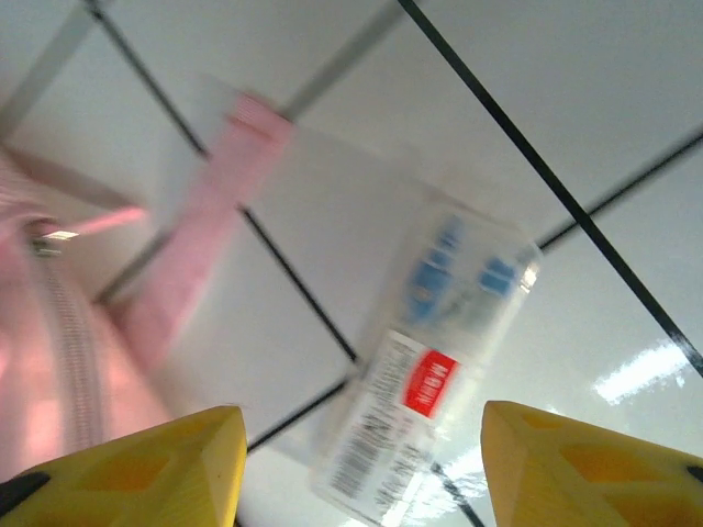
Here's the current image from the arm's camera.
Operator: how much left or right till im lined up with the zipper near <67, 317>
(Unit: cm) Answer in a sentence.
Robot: The side offset from the fingertips to the zipper near <67, 317> works out to 11.2 cm left.
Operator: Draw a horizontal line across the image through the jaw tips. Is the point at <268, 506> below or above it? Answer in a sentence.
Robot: The point at <268, 506> appears below the jaw tips in the image.
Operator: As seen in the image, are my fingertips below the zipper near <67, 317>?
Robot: Yes.
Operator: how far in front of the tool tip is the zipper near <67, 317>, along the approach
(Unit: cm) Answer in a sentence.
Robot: The axial distance from the jaws to the zipper near <67, 317> is 7.2 cm.
